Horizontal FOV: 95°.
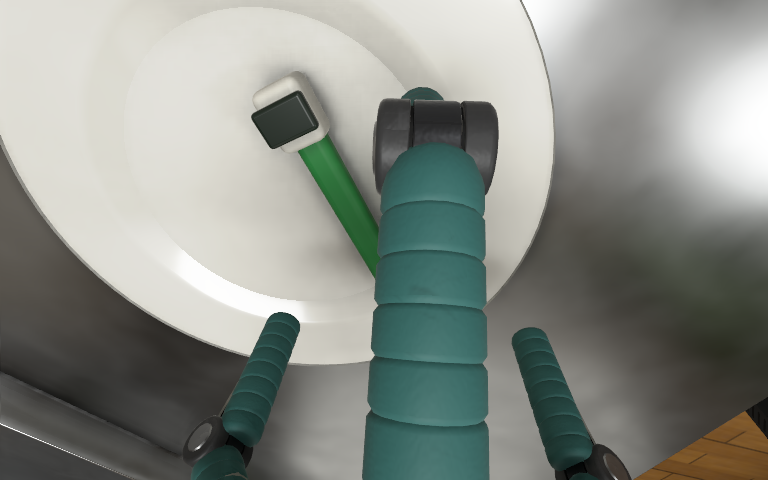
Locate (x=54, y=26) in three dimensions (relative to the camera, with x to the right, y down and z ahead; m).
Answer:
(-0.130, -0.084, 0.139)

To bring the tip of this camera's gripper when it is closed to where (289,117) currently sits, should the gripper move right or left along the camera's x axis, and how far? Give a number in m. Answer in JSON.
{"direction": "left", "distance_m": 0.046}

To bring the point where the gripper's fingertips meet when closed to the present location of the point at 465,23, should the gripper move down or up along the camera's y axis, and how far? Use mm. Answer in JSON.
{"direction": "up", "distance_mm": 92}

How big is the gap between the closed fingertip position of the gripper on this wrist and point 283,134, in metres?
0.076

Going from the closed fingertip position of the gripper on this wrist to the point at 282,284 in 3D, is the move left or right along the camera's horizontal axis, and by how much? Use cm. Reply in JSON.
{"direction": "left", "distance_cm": 7.3}

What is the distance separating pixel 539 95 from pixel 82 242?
0.246 m

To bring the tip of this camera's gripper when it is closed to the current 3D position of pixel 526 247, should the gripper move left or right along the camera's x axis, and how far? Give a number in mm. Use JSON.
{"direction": "right", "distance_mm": 64}

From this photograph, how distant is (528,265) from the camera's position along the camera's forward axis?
0.681 feet

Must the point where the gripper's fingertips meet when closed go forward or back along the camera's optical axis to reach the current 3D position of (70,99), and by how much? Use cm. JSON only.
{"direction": "forward", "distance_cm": 2.6}

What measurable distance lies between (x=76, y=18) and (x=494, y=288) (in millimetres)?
222

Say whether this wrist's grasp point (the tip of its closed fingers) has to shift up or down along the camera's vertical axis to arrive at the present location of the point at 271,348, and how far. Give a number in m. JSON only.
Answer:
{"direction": "down", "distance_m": 0.027}

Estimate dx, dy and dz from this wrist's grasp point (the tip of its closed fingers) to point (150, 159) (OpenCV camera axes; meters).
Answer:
(-0.127, -0.053, 0.049)

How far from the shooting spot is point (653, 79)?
0.149 metres

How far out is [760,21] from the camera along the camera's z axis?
13.6cm

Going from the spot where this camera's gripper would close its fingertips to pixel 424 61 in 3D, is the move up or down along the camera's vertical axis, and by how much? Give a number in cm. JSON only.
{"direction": "up", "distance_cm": 8.3}

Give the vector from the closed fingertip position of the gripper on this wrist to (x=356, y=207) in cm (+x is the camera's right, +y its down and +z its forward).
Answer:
(-2.3, -2.8, 4.4)

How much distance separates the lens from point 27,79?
0.151m

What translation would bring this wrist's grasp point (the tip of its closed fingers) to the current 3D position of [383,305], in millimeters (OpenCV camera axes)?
(-9, -5, -89)

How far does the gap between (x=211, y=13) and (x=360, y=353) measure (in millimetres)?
200

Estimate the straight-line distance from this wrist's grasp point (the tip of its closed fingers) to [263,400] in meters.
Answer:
0.064
